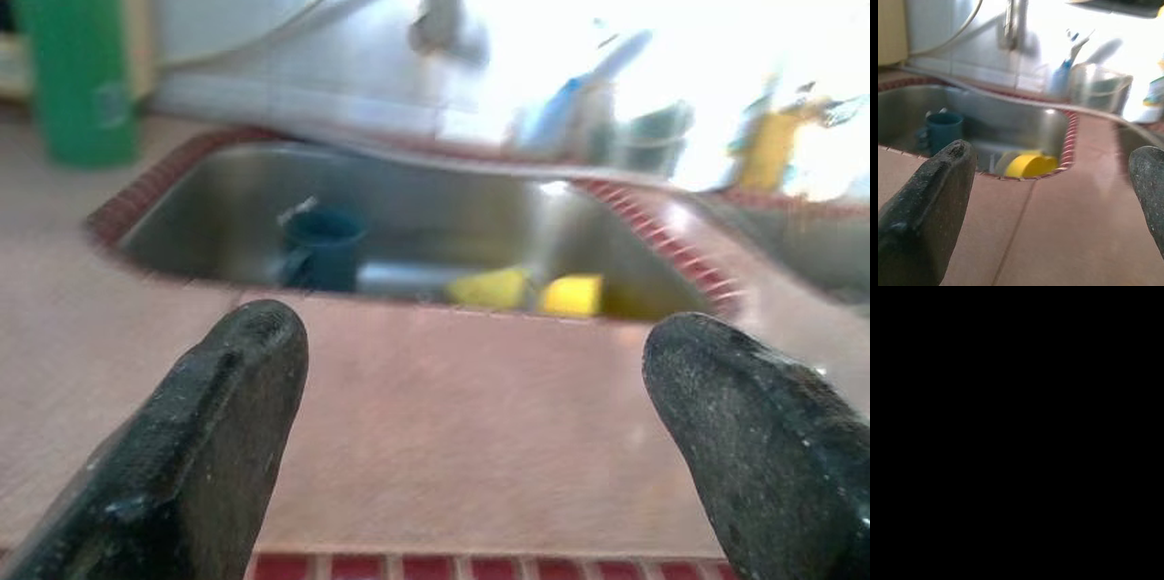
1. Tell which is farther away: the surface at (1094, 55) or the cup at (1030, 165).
The surface at (1094, 55) is more distant.
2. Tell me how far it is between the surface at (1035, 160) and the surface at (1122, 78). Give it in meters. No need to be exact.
They're about 0.25 metres apart.
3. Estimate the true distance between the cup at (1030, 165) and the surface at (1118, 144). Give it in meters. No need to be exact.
About 0.15 metres, straight-line.
